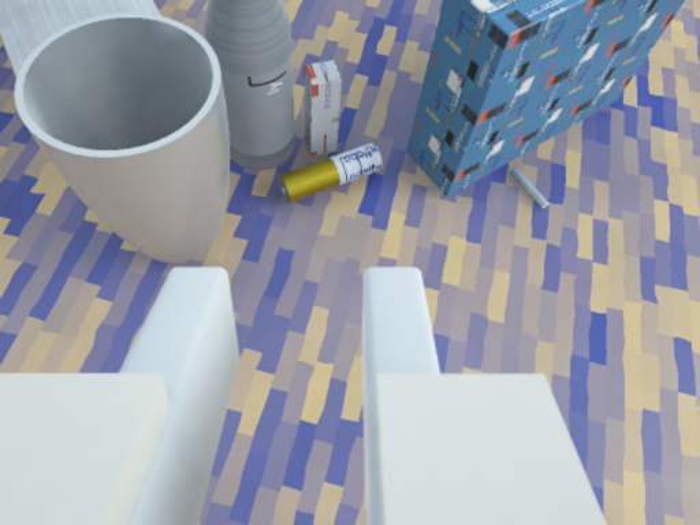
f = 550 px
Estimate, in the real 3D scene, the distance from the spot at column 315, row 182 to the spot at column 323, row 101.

about 48 mm

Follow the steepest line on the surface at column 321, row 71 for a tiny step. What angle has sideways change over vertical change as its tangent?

about 90 degrees

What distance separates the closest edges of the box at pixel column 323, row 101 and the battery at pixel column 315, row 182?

about 11 mm

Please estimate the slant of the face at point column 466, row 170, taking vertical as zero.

about 0 degrees

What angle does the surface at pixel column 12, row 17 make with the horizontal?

about 0 degrees

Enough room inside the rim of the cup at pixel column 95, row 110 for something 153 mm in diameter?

no

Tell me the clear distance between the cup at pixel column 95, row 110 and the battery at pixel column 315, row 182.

about 35 mm

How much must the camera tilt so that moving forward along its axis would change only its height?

about 28 degrees

